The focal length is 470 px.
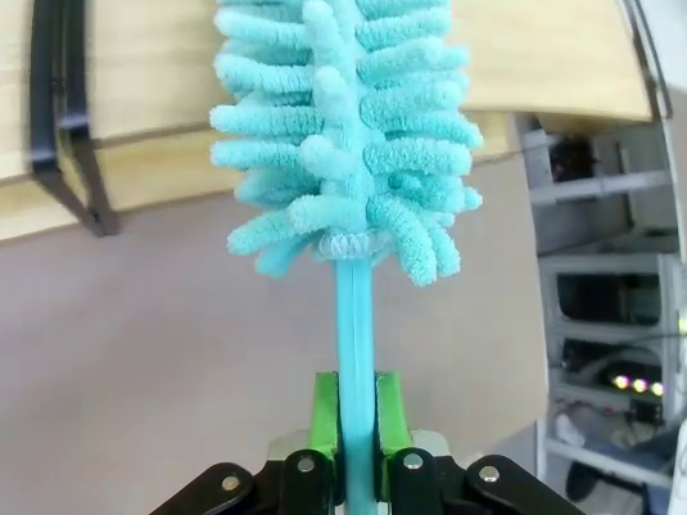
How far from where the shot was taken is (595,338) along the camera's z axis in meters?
1.604

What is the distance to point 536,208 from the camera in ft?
6.385

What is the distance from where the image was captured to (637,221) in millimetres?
2352

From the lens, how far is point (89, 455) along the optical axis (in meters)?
0.429

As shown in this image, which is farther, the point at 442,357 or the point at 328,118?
the point at 442,357

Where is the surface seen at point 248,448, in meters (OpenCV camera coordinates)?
(-0.113, 0.224, 0.509)

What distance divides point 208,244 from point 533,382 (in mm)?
557

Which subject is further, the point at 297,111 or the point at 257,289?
the point at 257,289

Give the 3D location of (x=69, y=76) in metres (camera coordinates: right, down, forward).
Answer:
(-0.092, -0.062, 0.130)

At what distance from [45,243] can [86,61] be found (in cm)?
36.5

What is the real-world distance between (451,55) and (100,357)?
1.520 ft

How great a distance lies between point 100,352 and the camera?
0.442 metres

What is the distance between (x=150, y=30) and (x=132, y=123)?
4.0cm

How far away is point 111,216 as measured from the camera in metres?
0.329

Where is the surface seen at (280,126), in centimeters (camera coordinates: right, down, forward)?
(-1.5, -3.1, 10.8)

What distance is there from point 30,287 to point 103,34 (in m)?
0.371

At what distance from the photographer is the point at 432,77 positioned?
0.113m

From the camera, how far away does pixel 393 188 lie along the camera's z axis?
11.7 centimetres

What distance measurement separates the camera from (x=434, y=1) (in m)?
0.114

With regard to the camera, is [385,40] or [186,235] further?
[186,235]

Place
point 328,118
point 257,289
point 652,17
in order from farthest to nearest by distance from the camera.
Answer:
point 652,17 > point 257,289 > point 328,118

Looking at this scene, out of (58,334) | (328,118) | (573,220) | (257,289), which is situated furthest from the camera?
(573,220)

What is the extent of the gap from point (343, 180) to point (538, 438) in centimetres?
225.6
